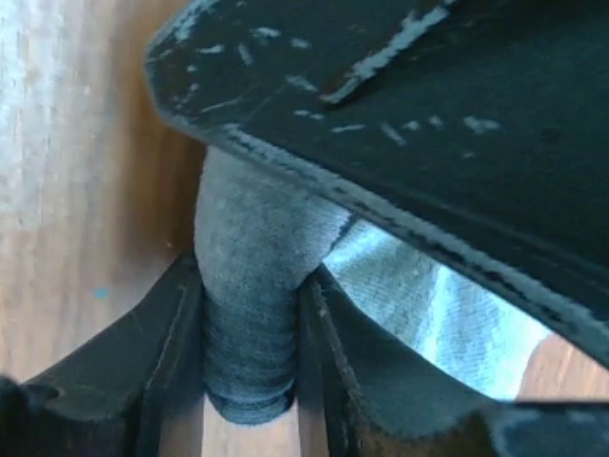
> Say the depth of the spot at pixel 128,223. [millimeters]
About 146mm.
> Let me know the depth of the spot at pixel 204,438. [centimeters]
It's roughly 17.7cm from the lens.
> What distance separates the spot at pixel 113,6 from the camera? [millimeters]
It's roughly 127mm from the lens.
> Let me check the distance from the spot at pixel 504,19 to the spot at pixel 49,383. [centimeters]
roughly 6.5cm
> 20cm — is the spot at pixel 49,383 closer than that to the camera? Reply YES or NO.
YES
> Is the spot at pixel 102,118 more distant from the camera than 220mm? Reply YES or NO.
NO
